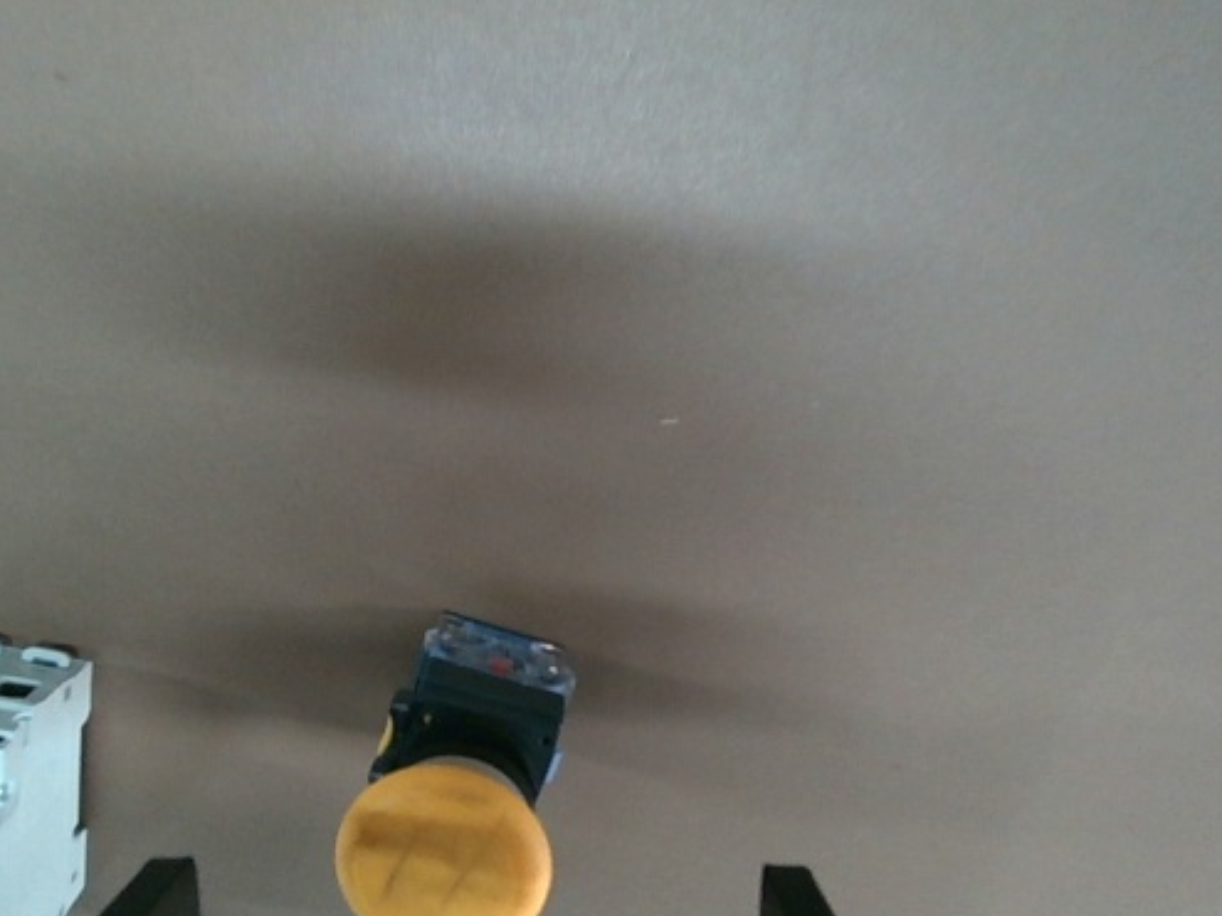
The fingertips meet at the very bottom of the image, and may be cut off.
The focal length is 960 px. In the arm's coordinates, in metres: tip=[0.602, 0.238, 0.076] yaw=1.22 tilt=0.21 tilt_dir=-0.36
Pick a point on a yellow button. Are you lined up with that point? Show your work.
Yellow button: at (448, 865)
Going straight down, the gripper lands at: (489, 880)
Error right in the picture: about -0.007 m
Error up in the picture: about 0.003 m
Picture right, in the arm's axes = (cos(yaw), sin(yaw)) = (cos(1.22), sin(1.22)) = (0.344, 0.939)
Picture up, in the arm's axes = (-sin(yaw), cos(yaw)) = (-0.939, 0.344)
Move = error right * picture right + error up * picture up = -0.007 * (0.344, 0.939) + 0.003 * (-0.939, 0.344) = (-0.005, -0.006) m
New position = tip + move = (0.602, 0.238) + (-0.005, -0.006) = (0.597, 0.232) m
Distance to move = sqrt((-0.005)^2 + (-0.006)^2) = 0.008 m
Lined up (within 0.02 m)? 0.008 < 0.02, so yes
